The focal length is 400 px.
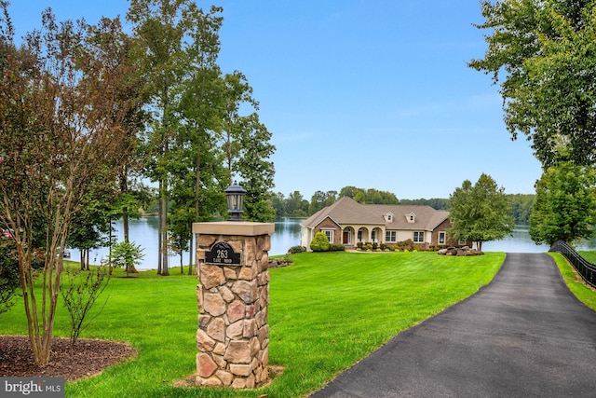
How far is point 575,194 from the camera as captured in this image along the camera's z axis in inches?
1473

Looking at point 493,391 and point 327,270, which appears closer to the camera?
point 493,391

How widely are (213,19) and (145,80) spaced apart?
815 inches

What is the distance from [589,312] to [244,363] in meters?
10.6

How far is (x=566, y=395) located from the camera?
552 cm

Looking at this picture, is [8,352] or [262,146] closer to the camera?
[8,352]

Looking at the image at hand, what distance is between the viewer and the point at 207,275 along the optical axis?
17.9ft

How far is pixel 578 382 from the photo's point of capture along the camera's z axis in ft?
19.6

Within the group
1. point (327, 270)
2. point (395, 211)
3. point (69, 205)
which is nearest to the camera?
point (69, 205)

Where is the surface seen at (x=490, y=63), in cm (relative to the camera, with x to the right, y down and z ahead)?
(757, -532, 1560)

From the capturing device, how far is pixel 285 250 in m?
51.1

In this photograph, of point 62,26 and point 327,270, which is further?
point 327,270

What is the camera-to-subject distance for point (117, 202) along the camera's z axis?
79.8 feet

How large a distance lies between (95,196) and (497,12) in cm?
1521

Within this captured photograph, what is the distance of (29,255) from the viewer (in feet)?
20.0

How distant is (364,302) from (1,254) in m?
9.46

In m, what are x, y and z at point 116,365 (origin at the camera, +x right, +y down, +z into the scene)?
(-2.95, 2.71, 6.45)

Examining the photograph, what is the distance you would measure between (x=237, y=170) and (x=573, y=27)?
28.7 m

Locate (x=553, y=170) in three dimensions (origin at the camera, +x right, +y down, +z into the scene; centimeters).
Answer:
(2404, -272, 3725)

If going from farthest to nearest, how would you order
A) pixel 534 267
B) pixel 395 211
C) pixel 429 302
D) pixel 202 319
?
pixel 395 211
pixel 534 267
pixel 429 302
pixel 202 319

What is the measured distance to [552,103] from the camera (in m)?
10.6

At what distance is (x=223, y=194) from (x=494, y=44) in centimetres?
1894

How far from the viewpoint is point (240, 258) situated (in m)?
5.27
